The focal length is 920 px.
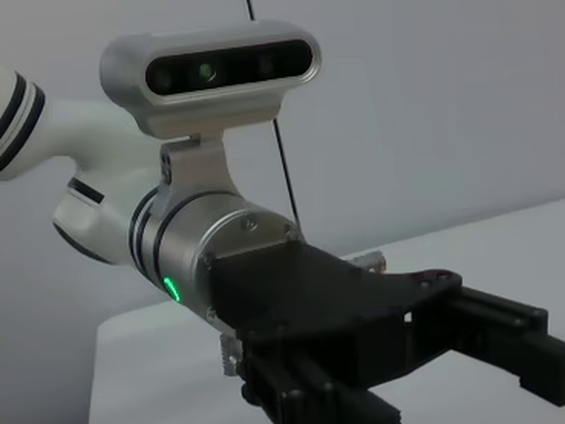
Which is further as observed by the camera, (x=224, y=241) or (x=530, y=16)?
(x=530, y=16)

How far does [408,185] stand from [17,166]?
44.4cm

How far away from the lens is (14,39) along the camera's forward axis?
2.593 ft

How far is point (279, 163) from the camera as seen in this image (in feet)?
2.810

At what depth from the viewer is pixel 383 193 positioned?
87.5 cm

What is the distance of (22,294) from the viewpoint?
32.36 inches

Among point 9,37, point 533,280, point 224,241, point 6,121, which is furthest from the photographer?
point 9,37

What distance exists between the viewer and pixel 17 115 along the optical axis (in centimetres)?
50.7

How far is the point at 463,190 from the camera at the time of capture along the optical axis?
0.885 metres

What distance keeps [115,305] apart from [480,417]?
42.6cm

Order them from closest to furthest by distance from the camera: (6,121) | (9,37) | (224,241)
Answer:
(224,241)
(6,121)
(9,37)

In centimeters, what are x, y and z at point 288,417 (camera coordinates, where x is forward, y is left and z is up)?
(29.2, -0.2, -6.5)

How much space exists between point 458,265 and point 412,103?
17.8 cm

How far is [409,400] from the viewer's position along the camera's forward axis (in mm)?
533

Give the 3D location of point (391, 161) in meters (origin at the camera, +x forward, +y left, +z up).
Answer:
(0.869, -0.102, 0.047)

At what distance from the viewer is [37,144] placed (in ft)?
1.705

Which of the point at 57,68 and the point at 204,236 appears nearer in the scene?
the point at 204,236

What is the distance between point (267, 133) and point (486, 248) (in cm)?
22.2

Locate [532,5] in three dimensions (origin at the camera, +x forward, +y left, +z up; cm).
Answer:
(85.7, -22.8, 18.9)

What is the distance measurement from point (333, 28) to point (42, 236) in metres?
0.317

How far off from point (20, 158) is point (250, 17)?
35.4 centimetres

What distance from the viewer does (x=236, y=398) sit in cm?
58.8
